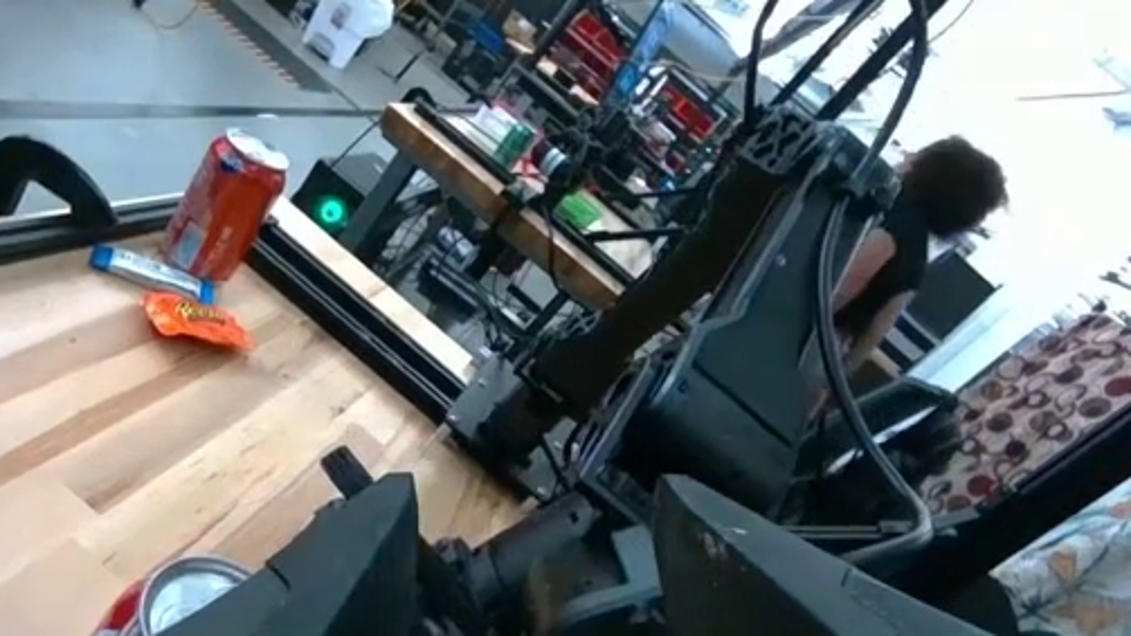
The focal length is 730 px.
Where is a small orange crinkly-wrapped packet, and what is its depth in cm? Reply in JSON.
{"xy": [181, 315], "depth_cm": 55.3}
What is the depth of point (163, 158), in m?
2.700
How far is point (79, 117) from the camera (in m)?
2.527
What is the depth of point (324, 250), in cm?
81.6
